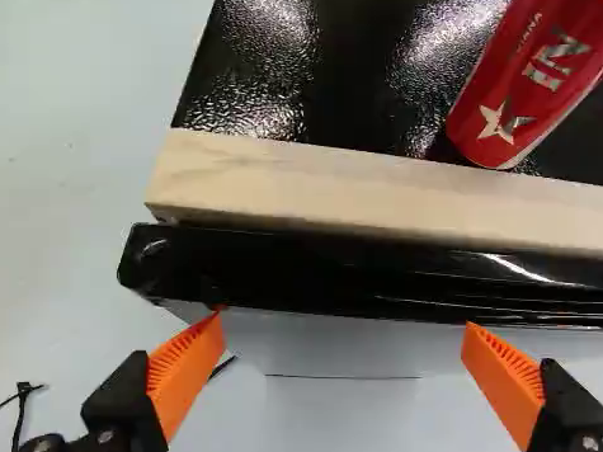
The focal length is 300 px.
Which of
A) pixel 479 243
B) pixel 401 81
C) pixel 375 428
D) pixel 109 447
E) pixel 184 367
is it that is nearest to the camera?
pixel 109 447

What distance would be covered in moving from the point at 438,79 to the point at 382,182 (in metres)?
0.12

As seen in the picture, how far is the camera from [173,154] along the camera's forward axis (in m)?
0.20

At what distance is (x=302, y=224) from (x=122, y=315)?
2.857 feet

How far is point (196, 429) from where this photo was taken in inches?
28.63

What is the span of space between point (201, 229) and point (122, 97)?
132.6cm

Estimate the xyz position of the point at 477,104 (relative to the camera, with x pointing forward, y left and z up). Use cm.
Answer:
(17.3, -10.3, 7.1)

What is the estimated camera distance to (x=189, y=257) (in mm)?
179

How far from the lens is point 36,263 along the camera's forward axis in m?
0.93

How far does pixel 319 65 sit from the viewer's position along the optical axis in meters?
0.25

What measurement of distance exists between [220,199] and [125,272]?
0.06 metres

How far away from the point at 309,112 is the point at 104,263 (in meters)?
0.92

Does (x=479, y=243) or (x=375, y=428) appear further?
(x=375, y=428)

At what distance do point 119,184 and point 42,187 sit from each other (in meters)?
0.22

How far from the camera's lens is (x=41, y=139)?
115.3cm

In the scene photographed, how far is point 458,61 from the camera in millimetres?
257

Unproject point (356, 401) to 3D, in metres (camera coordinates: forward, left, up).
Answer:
(0.795, -0.151, -0.497)

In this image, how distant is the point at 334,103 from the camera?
0.23 metres

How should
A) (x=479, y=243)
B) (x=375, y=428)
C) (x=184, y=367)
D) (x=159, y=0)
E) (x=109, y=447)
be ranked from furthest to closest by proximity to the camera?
1. (x=159, y=0)
2. (x=375, y=428)
3. (x=479, y=243)
4. (x=184, y=367)
5. (x=109, y=447)

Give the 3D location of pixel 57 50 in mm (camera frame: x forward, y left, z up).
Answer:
(1386, 940, 677)

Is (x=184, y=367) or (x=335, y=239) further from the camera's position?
(x=335, y=239)

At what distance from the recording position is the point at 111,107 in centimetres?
124.6

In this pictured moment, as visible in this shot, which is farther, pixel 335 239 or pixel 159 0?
pixel 159 0
